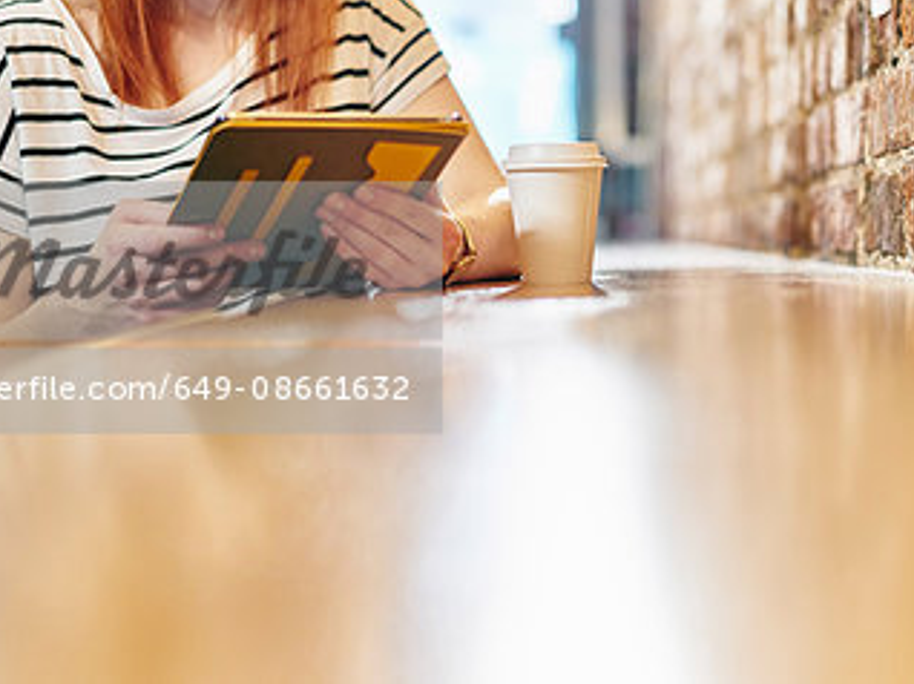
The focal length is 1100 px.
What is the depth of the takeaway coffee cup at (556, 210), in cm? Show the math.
Edges: (555, 142), (557, 297)
Physical size: about 15.8 cm
Size in the image = sqrt((557 - 555)^2 + (297 - 142)^2) = 155 px
Depth = focal length * physical size / size in the image = 1100 * 15.8 / 155 = 112.1 cm
